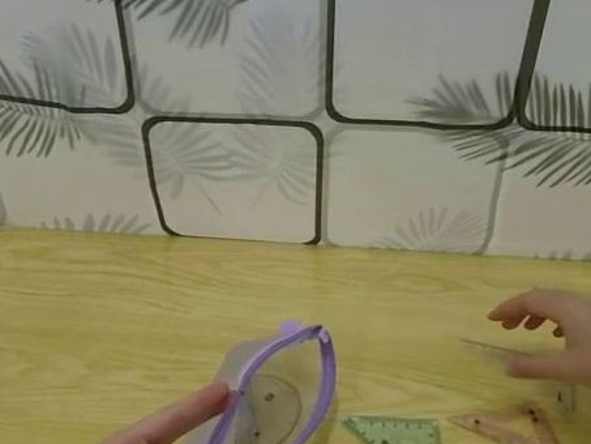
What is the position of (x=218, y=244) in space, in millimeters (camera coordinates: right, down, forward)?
(-92, 28, 761)

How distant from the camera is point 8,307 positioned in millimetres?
665

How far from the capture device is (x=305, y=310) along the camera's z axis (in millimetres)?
662

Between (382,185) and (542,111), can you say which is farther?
(382,185)

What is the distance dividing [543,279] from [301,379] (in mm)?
325

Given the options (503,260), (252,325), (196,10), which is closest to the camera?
(196,10)

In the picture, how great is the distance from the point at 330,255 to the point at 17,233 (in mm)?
376

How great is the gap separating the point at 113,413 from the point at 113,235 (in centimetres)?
28.5

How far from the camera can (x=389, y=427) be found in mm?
545

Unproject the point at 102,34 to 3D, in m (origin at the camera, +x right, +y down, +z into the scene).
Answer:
(-0.186, -0.201, 0.594)

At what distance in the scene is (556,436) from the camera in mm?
535

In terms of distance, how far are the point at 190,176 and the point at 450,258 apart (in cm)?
31.9

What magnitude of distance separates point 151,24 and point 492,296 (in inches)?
18.41

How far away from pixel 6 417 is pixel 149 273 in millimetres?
210

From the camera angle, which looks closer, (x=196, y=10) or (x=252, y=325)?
(x=196, y=10)

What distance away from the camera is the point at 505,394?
0.570 meters

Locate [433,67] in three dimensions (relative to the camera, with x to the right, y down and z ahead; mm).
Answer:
(134, -166, 587)

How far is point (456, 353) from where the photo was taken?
0.610 metres

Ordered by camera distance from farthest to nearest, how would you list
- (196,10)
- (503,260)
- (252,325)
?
(503,260), (252,325), (196,10)

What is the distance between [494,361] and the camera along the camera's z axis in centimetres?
60.3

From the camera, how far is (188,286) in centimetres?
69.2

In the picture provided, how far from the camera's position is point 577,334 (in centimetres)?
50.0
